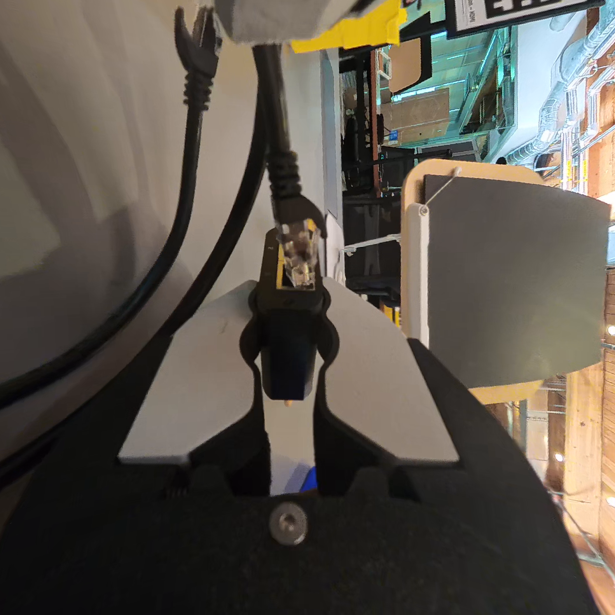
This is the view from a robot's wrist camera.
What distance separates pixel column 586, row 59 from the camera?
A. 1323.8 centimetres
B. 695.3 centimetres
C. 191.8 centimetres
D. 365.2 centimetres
D
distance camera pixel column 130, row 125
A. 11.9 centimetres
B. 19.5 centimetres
A
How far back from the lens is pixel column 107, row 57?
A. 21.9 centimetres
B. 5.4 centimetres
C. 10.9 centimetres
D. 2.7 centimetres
C
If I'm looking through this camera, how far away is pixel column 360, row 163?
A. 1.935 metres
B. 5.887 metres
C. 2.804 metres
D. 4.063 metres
A
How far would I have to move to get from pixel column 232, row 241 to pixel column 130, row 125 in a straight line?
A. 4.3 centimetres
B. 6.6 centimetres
B
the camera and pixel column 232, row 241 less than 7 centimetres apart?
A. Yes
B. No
B
